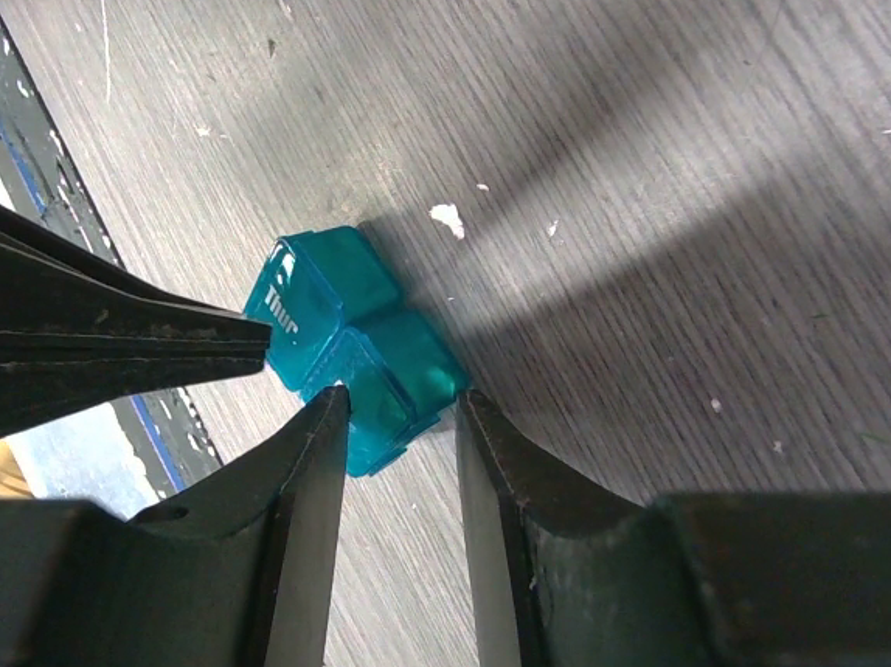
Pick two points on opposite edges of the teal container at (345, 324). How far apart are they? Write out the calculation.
Physical span ≈ 5.7 cm
Opposite edges: (277, 243), (417, 435)
Apparent span = √((417 - 277)² + (435 - 243)²) = 238 px
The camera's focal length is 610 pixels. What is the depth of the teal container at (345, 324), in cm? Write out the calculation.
Depth = focal length · physical span / apparent span = 610 · 5.7 / 238 = 14.6 cm
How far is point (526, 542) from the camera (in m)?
0.05
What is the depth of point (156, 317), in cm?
12.4
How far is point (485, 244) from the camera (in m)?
0.14
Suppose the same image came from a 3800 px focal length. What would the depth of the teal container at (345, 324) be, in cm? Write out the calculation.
Depth = focal length · physical span / apparent span = 3800 · 5.7 / 238 = 91.0 cm
